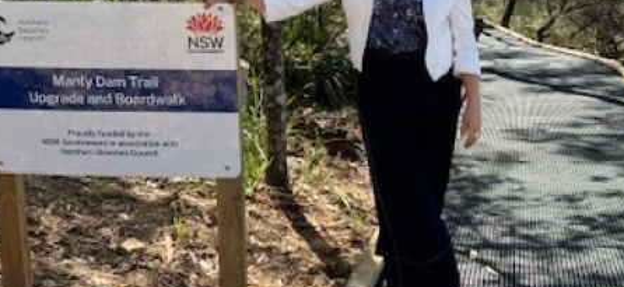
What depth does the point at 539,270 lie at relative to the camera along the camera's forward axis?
4.19 meters

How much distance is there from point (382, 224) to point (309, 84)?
396 centimetres

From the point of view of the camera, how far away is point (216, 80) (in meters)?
3.01

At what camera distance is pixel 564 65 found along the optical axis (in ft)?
38.7

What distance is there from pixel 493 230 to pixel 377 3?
2010 mm

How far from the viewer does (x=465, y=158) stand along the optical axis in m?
6.31

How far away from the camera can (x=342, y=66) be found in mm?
7558

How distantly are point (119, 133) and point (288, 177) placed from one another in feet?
8.09

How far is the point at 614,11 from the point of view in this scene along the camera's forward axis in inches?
829

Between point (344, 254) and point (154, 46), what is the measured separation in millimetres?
1959

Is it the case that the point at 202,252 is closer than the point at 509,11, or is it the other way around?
the point at 202,252

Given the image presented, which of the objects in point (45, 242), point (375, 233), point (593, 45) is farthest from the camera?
point (593, 45)

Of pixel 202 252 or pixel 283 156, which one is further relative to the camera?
pixel 283 156

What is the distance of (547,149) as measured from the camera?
21.8ft

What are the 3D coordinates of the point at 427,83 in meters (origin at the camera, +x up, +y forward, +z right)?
(0.20, 3.13, 0.39)

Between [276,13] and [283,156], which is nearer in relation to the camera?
[276,13]

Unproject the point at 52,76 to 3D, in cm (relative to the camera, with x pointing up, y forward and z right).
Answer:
(22, 310, -83)

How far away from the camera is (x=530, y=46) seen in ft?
49.2

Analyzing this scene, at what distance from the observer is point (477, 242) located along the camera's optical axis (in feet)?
15.0

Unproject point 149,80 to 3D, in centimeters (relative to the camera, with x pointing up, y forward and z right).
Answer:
(20, 304, -51)

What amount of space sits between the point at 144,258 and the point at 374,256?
99 cm

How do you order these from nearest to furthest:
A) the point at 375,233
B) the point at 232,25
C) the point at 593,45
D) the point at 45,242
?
the point at 232,25
the point at 45,242
the point at 375,233
the point at 593,45

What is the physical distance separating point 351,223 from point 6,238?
215cm
